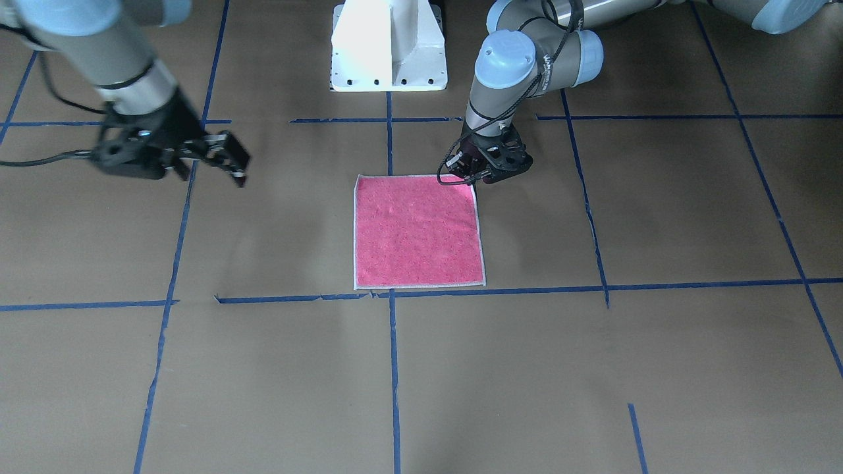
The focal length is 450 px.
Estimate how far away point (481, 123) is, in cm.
71.0
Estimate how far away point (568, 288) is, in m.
0.855
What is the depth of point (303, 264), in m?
0.847
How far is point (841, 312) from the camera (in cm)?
85.4
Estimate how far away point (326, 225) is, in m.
0.887
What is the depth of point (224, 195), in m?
0.904
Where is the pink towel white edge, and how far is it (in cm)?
(410, 231), 88.6 cm
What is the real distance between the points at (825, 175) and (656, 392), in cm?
65.1
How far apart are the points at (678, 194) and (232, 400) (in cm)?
94.8
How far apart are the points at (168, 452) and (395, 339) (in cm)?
39.6
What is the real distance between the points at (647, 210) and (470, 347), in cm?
46.9
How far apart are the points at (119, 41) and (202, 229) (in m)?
0.477
